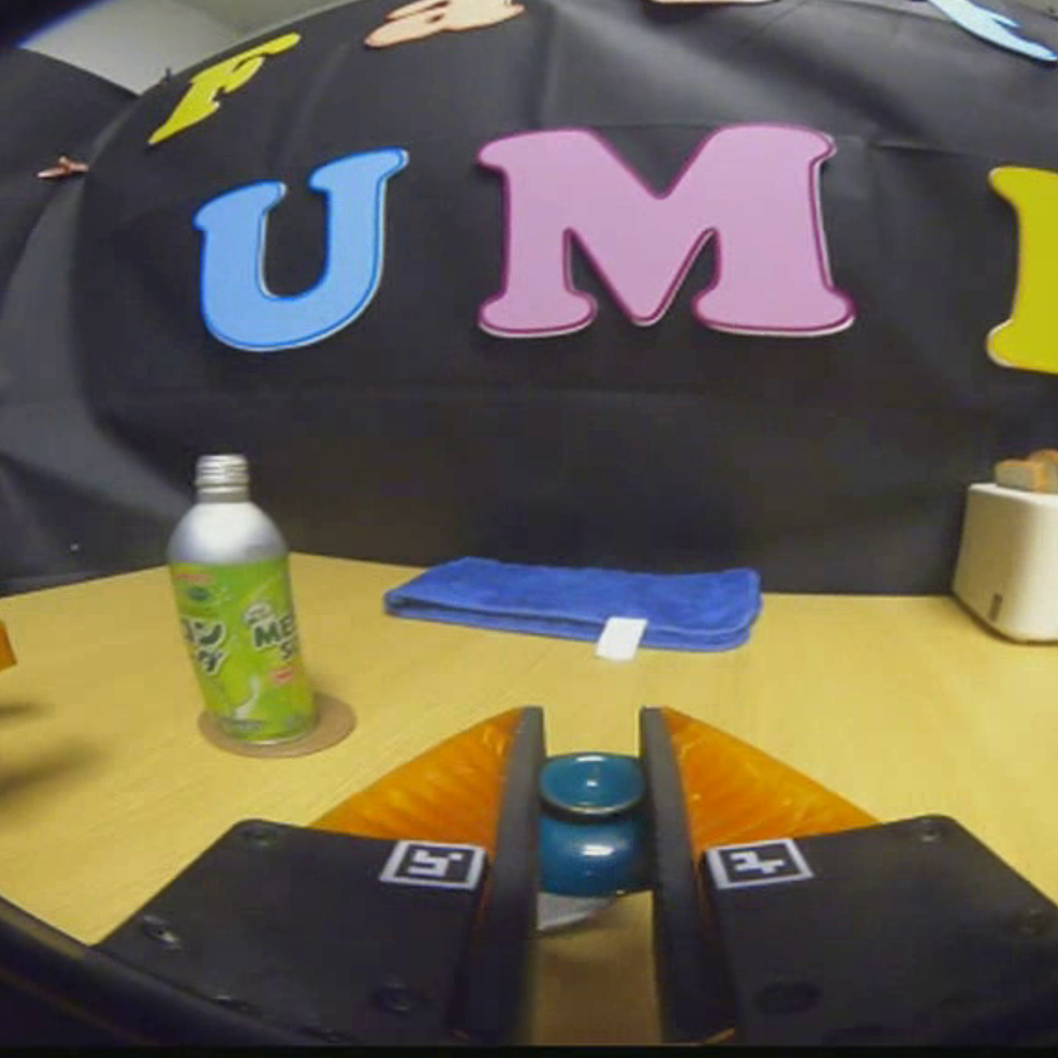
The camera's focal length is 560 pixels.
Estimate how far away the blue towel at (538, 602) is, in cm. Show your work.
Actual span ~ 34.1 cm
Edges: (386, 596), (755, 611)
Span in the image = sqrt((755 - 386)**2 + (611 - 596)**2) = 369 px
Distance from the camera = focal length * actual span / span in the image = 560 * 34.1 / 369 = 51.8 cm
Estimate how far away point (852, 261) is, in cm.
42.8
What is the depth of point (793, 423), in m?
0.51
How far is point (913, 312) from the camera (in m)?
0.44
